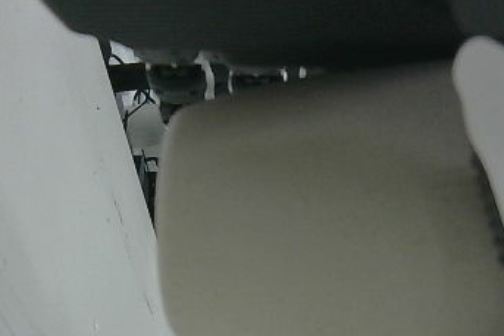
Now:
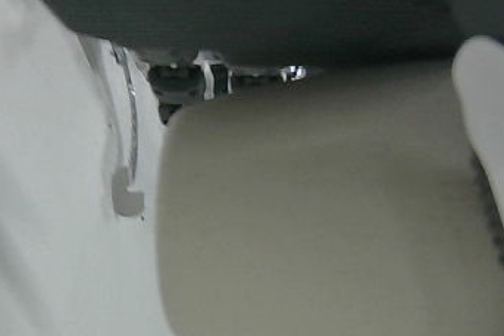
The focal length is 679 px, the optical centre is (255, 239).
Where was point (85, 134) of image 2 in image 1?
out of view
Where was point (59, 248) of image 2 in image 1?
out of view
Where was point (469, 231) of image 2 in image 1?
moved
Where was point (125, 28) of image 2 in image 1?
on the gripper
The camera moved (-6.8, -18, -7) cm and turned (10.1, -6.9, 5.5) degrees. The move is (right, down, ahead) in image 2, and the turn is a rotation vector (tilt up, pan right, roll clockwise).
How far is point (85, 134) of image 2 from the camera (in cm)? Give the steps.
Match in image 1: out of view, so can't triangulate
Depth: about 42.8 cm
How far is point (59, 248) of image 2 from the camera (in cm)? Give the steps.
Match in image 1: out of view, so can't triangulate
Depth: about 35.7 cm
